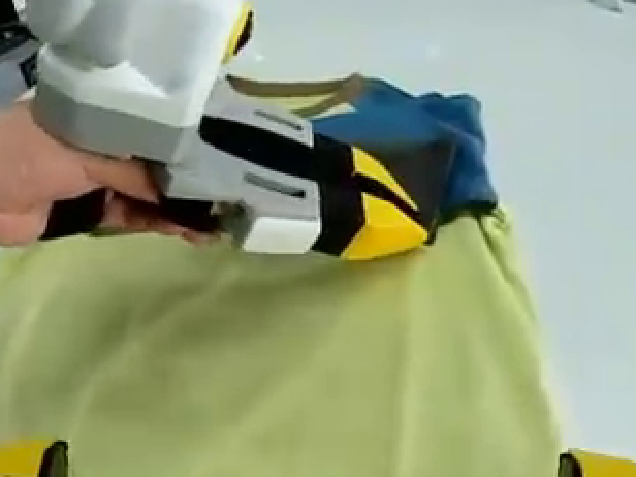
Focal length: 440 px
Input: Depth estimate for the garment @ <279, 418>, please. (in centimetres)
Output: 16.6 cm
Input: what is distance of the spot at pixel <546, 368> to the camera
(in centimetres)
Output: 16.2 cm
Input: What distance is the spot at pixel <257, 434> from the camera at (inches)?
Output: 6.3 in
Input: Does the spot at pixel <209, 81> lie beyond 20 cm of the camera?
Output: No
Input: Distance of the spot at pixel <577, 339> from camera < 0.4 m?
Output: Yes
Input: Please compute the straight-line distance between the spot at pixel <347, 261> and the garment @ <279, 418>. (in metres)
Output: 0.091 m
